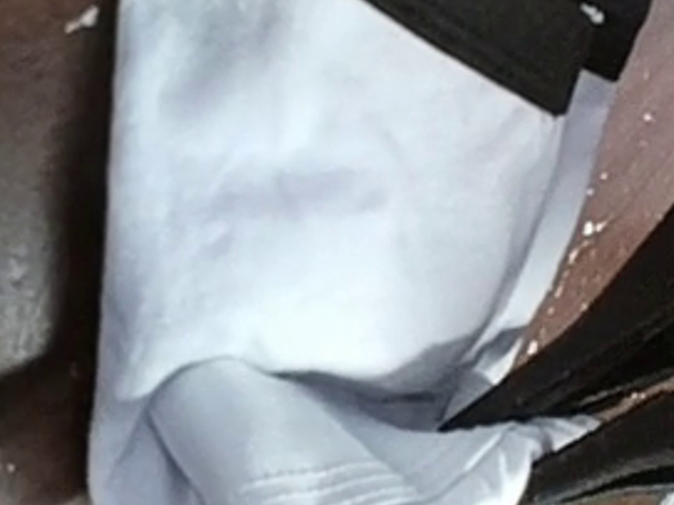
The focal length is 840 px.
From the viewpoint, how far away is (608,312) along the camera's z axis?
0.14 meters

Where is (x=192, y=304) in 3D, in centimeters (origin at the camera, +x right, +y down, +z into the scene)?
(-2.1, 0.8, 11.8)

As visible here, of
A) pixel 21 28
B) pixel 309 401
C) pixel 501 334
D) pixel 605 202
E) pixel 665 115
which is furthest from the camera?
pixel 665 115

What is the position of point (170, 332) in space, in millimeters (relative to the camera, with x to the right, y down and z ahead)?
(-24, 11, 117)

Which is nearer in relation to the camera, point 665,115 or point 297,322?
point 297,322

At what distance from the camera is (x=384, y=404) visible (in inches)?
5.57

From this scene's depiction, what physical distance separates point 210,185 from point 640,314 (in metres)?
0.08

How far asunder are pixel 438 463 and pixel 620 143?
0.15 metres

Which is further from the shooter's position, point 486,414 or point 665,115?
point 665,115

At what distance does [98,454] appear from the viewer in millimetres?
118

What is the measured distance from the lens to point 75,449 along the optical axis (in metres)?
0.12

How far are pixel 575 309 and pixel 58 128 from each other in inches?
7.01

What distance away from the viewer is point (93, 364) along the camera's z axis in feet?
0.40

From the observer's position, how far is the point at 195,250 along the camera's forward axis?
117mm

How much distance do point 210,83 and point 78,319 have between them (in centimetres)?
4.0

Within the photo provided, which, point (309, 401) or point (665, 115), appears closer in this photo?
point (309, 401)

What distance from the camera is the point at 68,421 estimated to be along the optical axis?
121 mm

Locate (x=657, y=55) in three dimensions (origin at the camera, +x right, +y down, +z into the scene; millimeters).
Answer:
(108, -64, 261)

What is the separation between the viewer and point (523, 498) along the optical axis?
14.5 centimetres

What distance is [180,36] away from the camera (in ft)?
0.36

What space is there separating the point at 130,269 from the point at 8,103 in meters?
0.03

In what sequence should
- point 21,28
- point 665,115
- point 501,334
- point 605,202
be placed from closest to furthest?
point 21,28 → point 501,334 → point 605,202 → point 665,115

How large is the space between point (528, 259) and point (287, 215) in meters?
0.05
